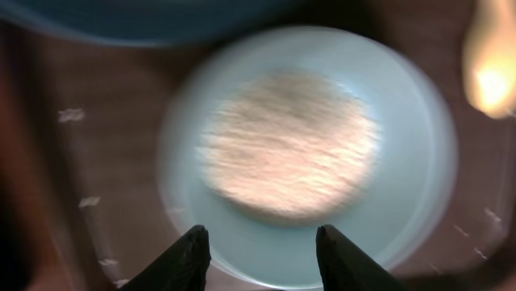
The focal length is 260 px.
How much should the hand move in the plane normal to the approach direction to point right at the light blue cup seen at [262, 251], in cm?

right by 0.2, down by 4.3

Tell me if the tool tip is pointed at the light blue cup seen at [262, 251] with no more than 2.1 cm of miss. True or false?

False.

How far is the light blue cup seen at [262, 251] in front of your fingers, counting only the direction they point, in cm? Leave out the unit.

3.3

